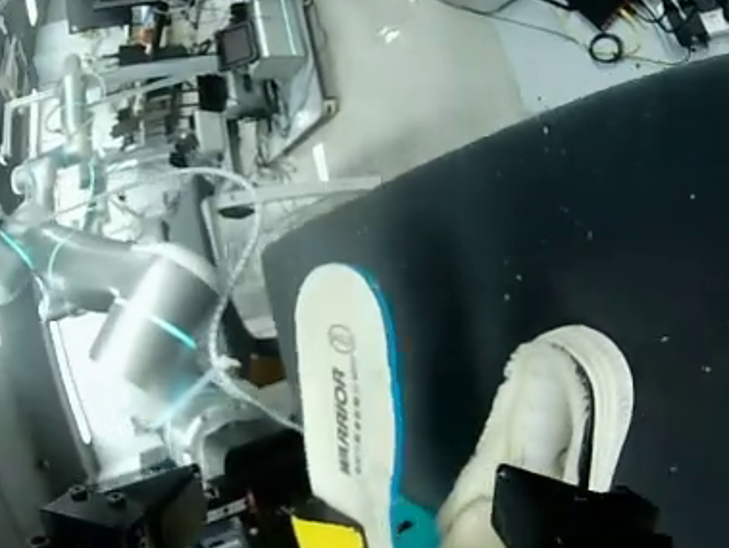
1. How much extra distance from the camera does point (179, 66) have compared with point (531, 102) in m? Tell me briefly.
By about 0.85m.
2. Which sits closer to the camera, the insole located at (351, 435) or point (100, 24), in this frame? Tell me briefly.
Going with the insole located at (351, 435).
3. From the camera, how far is the shoe located at (547, 435) in m? Tell me briefly.
Depth: 0.25m.
4. Work out how far point (202, 108) is from the camera's viewpoint. Use m. Tell me briefly.
Somewhere near 2.14m.
5. Camera distance of point (227, 27) in m? Tell me briefly.
Maybe 1.60m.
6. Determine whether point (651, 520) is located at a distance greater than 0.12m from the camera.
No.
